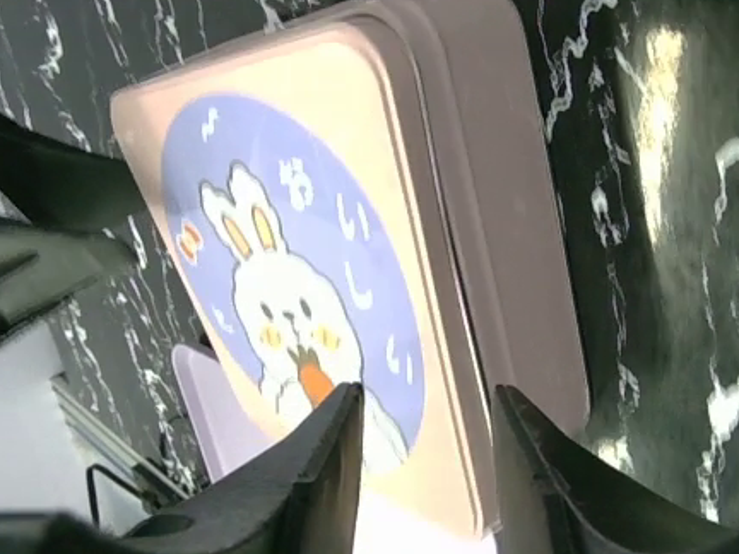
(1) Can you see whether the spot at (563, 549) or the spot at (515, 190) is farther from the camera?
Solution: The spot at (515, 190) is the more distant one.
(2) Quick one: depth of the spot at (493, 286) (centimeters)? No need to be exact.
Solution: It's 22 cm away.
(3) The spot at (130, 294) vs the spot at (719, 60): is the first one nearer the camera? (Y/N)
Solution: N.
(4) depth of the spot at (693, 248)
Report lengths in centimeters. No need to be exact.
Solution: The spot at (693, 248) sits about 21 cm away.
